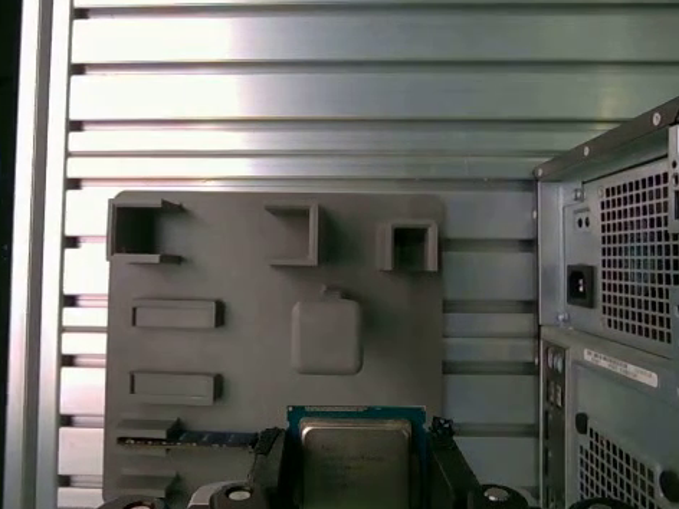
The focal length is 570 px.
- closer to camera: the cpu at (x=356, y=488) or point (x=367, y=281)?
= cpu at (x=356, y=488)
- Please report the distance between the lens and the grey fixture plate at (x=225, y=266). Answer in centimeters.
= 37.3
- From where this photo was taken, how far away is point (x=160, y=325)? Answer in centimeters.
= 36.5
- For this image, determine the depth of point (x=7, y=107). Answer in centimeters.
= 125.6
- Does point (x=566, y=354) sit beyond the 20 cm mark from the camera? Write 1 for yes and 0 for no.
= 1
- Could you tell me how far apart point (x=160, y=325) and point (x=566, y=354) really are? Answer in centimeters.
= 24.4
